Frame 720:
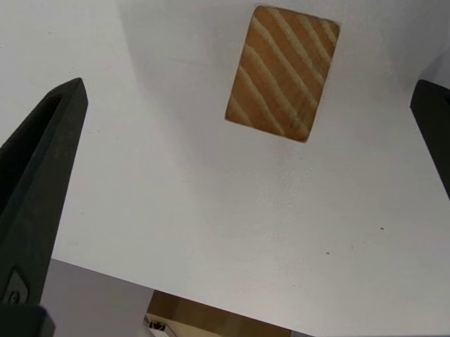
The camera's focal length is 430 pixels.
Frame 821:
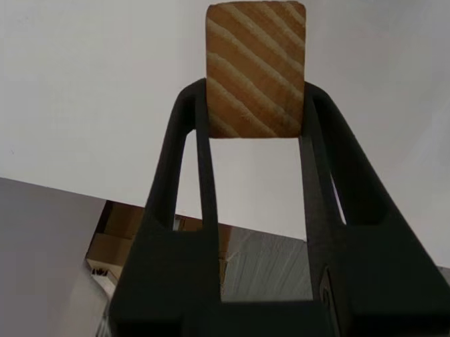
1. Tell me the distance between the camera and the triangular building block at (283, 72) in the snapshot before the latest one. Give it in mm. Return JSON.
{"result_mm": 124}
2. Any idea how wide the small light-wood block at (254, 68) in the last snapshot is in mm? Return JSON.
{"result_mm": 25}
